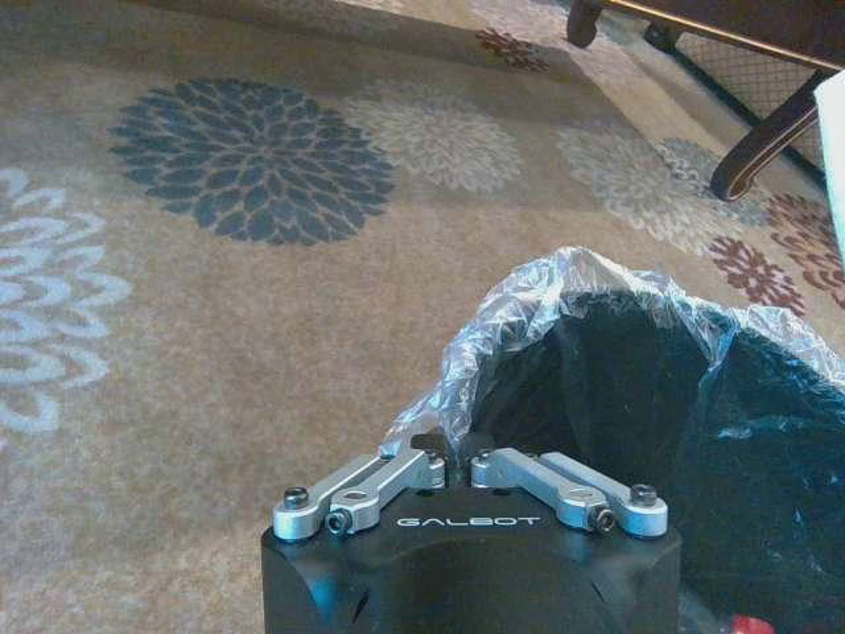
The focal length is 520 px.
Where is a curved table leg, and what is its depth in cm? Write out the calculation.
Pixel: (734, 175)
Edge pixels: (760, 123), (784, 147)
Size in the image = √((784 - 760)² + (147 - 123)²) = 34 px
Real size ≈ 7.3 cm
Depth = focal length × real size / size in the image = 520 × 7.3 / 34 = 111.6 cm
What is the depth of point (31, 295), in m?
0.49
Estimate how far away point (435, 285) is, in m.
0.69
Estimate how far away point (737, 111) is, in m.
1.68
